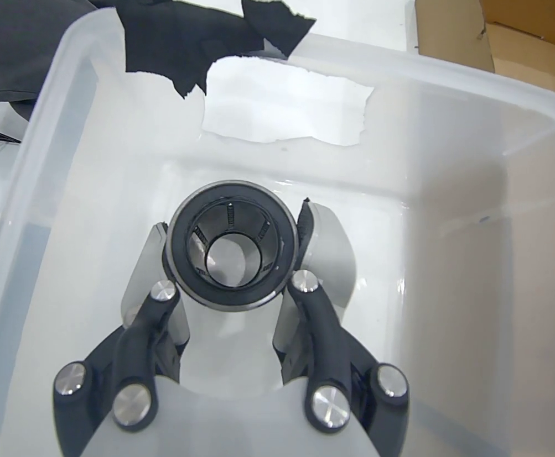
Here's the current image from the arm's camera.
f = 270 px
closest to cam between pixel (441, 372) and pixel (423, 284)?
Pixel (441, 372) is closer to the camera.
is pixel (252, 345) closer than 30 cm to the camera
Yep
Quick one: pixel (80, 235) nearer the lens than pixel (413, 278)?
Yep
Report the point-to-point distance between pixel (341, 194) and pixel (80, 235). (Unit: centimeters) Round it.
The distance is about 15 cm.
Between pixel (221, 424) and pixel (341, 194), which is nearer the lens?
Pretty sure it's pixel (221, 424).
How far is pixel (221, 424) located from pixel (252, 345), in centimeters? Round it.
My estimate is 11 cm.
If I drew a straight line from pixel (441, 372) to pixel (423, 284), how long would it be, in centimeters? Round it.
approx 5 cm
